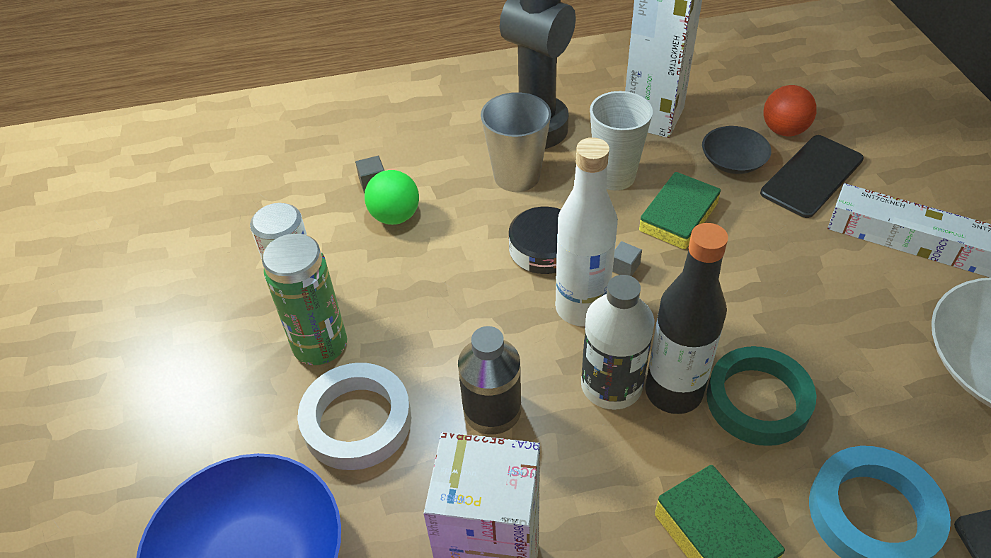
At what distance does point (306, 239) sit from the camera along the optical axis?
0.821m

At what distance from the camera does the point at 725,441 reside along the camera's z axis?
83.0cm

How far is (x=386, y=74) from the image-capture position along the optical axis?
1249 mm

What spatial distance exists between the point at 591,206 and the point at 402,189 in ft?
0.925

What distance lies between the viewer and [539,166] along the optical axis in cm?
105.8

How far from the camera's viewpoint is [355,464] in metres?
0.815

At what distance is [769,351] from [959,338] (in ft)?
0.693

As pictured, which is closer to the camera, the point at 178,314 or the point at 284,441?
the point at 284,441

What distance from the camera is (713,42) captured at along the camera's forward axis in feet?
4.181

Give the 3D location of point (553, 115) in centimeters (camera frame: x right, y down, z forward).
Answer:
(7.8, -21.8, 111.7)

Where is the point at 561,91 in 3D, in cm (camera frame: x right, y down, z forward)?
(9.6, -27.0, 120.8)

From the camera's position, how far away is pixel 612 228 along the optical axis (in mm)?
830

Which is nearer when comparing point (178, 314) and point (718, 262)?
point (718, 262)

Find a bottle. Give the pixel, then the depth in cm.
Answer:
[689, 326], 74.6 cm

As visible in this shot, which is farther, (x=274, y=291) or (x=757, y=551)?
(x=274, y=291)

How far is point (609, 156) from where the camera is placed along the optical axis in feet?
3.355

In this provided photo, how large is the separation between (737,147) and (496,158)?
328mm

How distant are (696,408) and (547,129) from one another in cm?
38.0
